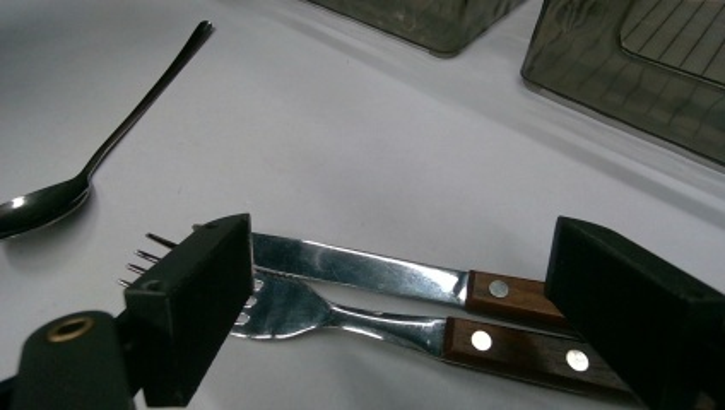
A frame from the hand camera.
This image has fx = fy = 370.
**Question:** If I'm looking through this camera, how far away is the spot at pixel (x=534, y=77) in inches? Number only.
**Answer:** 7.3

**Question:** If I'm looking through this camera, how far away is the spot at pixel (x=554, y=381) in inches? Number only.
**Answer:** 4.2

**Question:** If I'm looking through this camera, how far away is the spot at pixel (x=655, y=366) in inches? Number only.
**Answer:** 2.4

